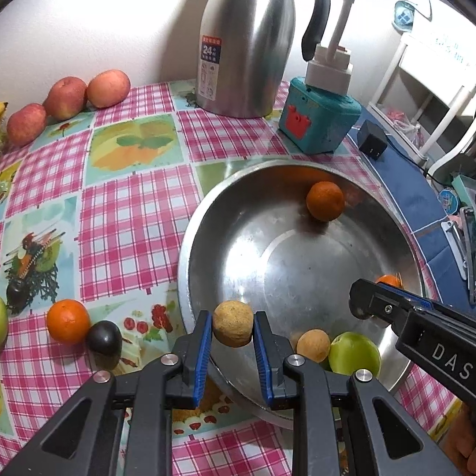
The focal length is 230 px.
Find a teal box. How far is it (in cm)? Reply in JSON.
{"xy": [316, 118], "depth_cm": 20.7}
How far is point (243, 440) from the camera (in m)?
0.129
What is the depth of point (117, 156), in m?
0.219
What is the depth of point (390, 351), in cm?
15.8
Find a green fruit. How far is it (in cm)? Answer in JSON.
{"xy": [352, 352], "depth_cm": 13.6}
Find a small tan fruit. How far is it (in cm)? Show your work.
Location: (232, 316)
Edges: (232, 300), (232, 347)
Size in pixels = 347 - 300 = 47 px
True size ≈ 2.4 cm
Depth = focal length * true size / size in pixels = 230 * 2.4 / 47 = 11.7 cm
